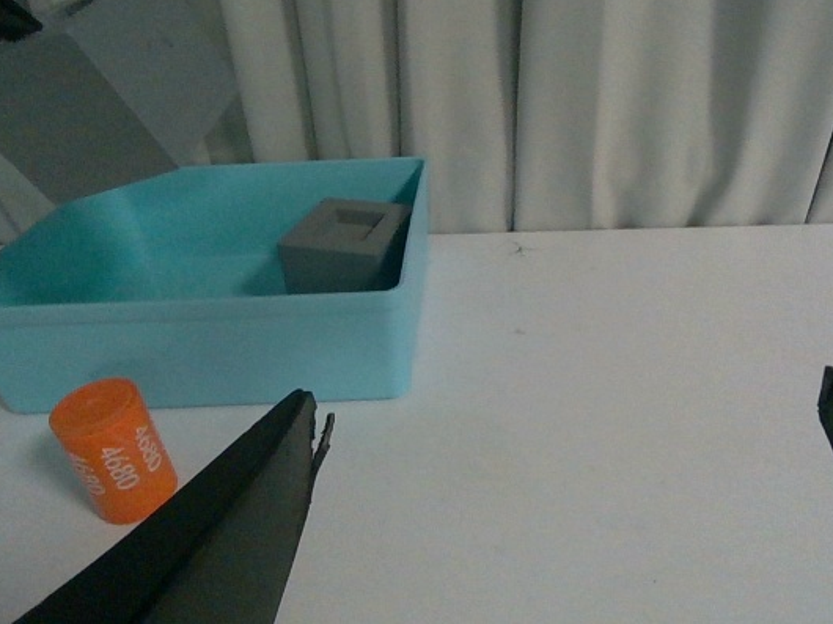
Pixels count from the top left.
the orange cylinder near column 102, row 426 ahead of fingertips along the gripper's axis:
0.176 m
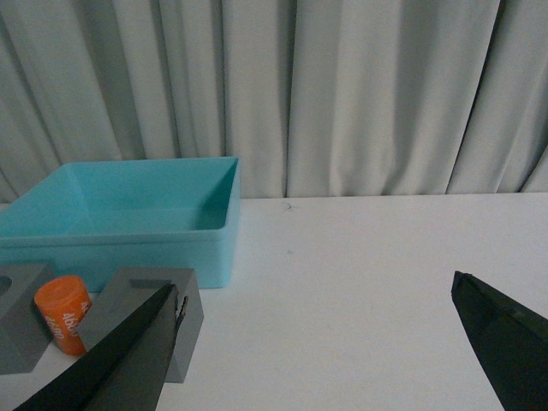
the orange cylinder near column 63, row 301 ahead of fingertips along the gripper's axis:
0.179 m
